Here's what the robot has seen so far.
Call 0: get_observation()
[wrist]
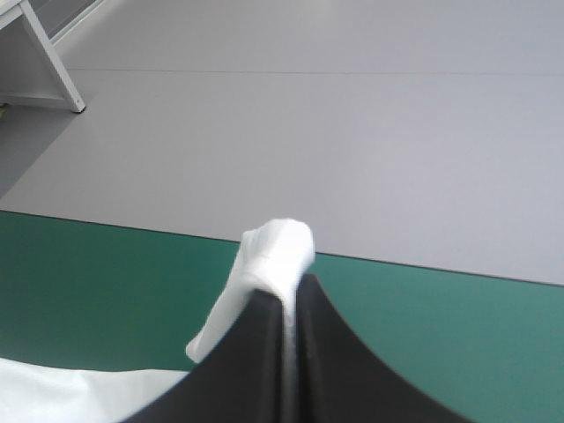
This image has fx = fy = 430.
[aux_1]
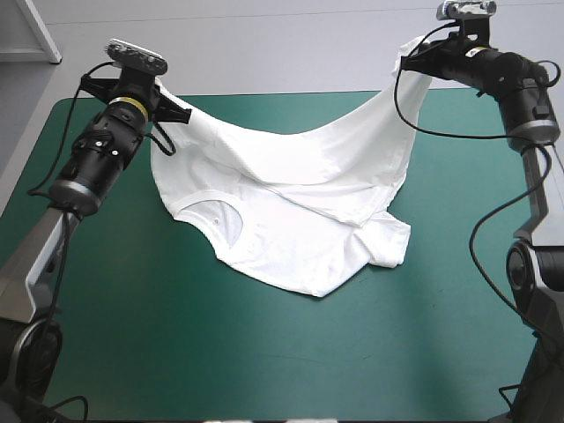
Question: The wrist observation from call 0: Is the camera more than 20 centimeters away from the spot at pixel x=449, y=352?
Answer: yep

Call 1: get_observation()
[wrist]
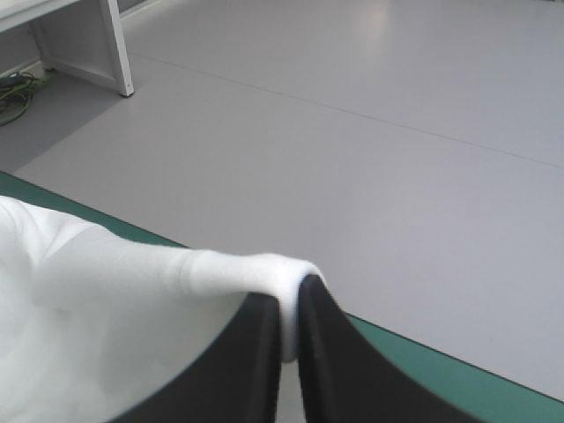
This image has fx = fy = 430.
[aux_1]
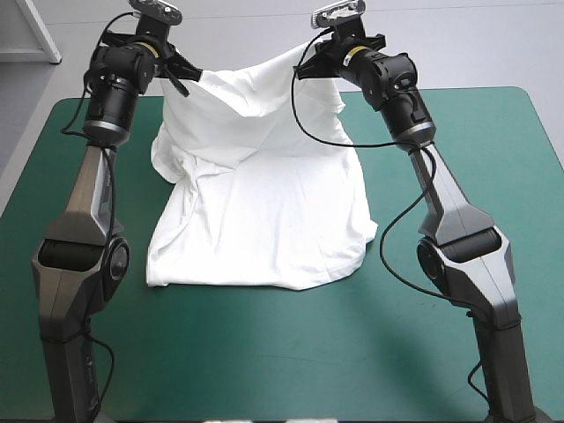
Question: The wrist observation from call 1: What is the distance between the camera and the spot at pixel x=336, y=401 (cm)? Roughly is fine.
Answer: 6 centimeters from the camera.

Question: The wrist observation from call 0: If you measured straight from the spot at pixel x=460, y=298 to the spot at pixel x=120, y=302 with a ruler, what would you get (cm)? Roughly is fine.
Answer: Just about 33 centimeters.

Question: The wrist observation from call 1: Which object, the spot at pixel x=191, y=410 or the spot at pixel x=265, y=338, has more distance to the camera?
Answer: My answer is the spot at pixel x=265, y=338.

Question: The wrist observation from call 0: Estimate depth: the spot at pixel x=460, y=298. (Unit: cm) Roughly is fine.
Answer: 39 centimeters from the camera.

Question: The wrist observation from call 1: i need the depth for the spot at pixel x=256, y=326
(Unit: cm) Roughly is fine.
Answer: About 9 centimeters.

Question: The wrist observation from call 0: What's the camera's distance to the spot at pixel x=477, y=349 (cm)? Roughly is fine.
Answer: Somewhere near 36 centimeters.

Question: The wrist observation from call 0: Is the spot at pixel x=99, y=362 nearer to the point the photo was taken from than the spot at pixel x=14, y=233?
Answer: yep

